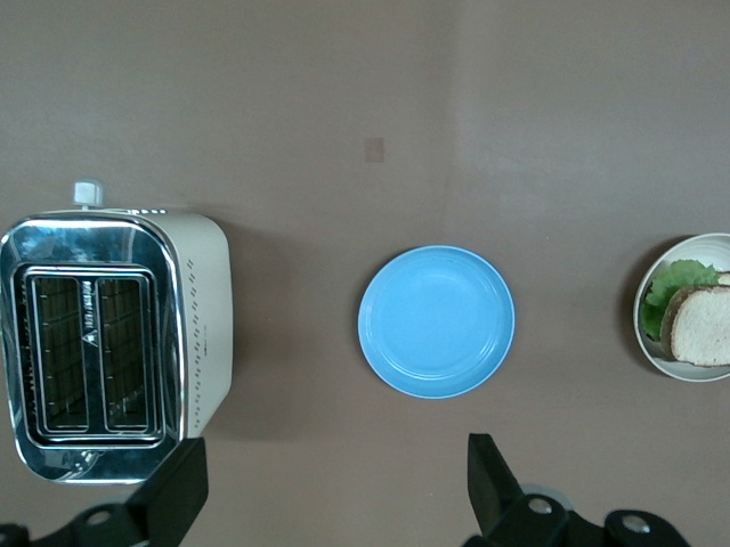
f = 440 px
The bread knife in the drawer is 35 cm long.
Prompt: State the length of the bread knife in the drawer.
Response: The bread knife in the drawer is 35 cm long.

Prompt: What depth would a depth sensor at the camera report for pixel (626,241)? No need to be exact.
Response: The camera is 57 centimeters from pixel (626,241).

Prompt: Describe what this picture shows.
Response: A shiny two-slot toaster, a blue plate and a white dish holding bread and lettuce sit on a plain beige-grey surface, with black gripper fingers at the bottom edge.

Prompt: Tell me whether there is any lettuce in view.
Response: Yes, there is green leafy lettuce next to the bread.

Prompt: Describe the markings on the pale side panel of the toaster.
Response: The pale side panel has rows of small dark slits running along it.

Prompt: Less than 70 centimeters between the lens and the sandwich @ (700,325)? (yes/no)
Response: yes

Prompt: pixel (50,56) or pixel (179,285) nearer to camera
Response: It's pixel (179,285).

